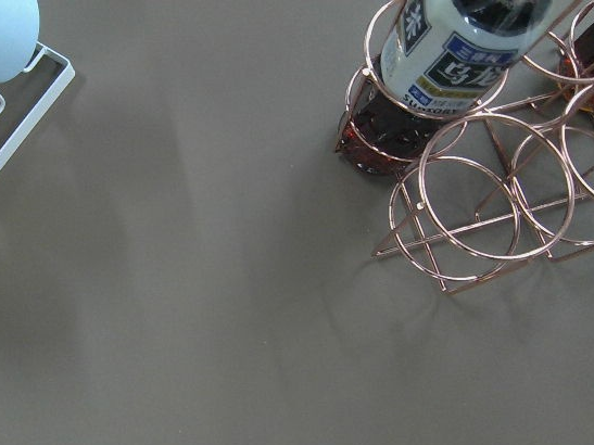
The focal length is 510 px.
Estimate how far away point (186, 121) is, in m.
0.43
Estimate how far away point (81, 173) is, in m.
0.43
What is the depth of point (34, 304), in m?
0.40
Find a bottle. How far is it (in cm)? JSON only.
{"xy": [450, 49], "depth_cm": 25.7}
